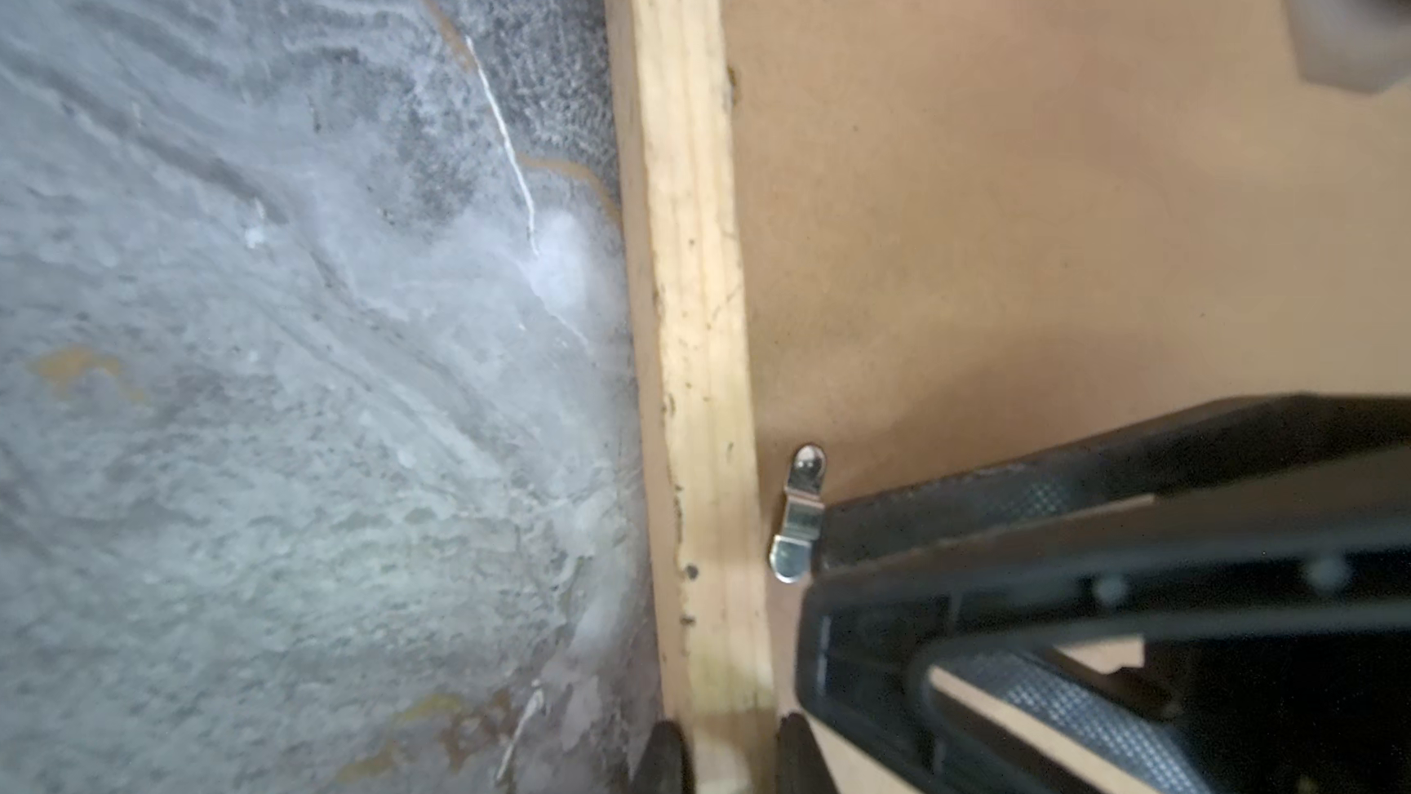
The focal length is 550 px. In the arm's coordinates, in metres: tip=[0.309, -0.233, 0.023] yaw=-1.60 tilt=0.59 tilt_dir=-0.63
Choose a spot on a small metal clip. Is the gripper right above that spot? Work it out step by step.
Small metal clip: at (796, 537)
Where the gripper would land: (725, 751)
Offset right in the image ≈ 0.016 m
Offset up in the image ≈ 0.032 m
Image right, in the arm's axes = (cos(yaw), sin(yaw)) = (cos(-1.60), sin(-1.60)) = (-0.029, -1.000)
Image up, in the arm's axes = (-sin(yaw), cos(yaw)) = (1.000, -0.029)
Move = offset right * image right + offset up * image up = 0.016 * (-0.029, -1.000) + 0.032 * (1.000, -0.029) = (0.032, -0.017) m
New position = tip + move = (0.309, -0.233) + (0.032, -0.017) = (0.341, -0.250) m
Length of the move = sqrt(0.032^2 + (-0.017)^2) = 0.036 m
Lined up (within 0.02 m)? 0.036 >= 0.02, so no
